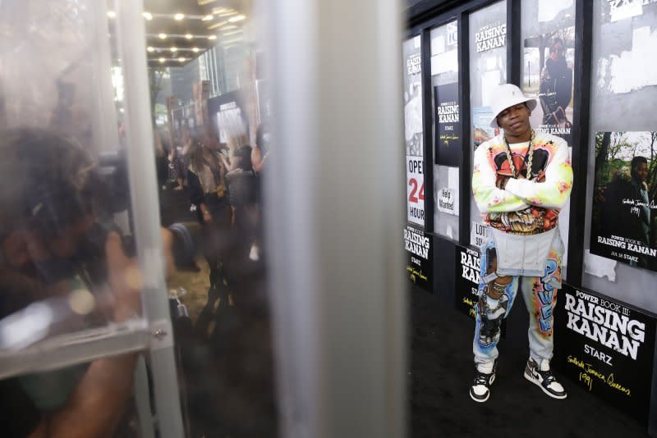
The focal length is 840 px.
<question>Say the depth of the surface at [15, 100].</question>
<answer>Around 2.46m</answer>
<question>does the white bucket hat exceed 2m in distance from the camera</question>
<answer>Yes</answer>
<question>Which has the larger depth value, the surface at [525, 17] or the man standing?</question>
<answer>The surface at [525, 17]</answer>
<question>Checking: how far is the gold chain necklace from my camera right now?</question>
<answer>Around 4.61m</answer>
<question>depth of the black and white sneaker at [544, 378]</question>
<answer>Around 4.92m</answer>
<question>What's the depth of the surface at [128, 185] in this frame?</question>
<answer>Around 2.46m</answer>
<question>Need depth of the surface at [136, 314] from the camera.</question>
<answer>Around 2.50m</answer>
<question>How far do you reckon the surface at [15, 100] is from the man standing at [519, 236]?</question>
<answer>Around 2.97m</answer>
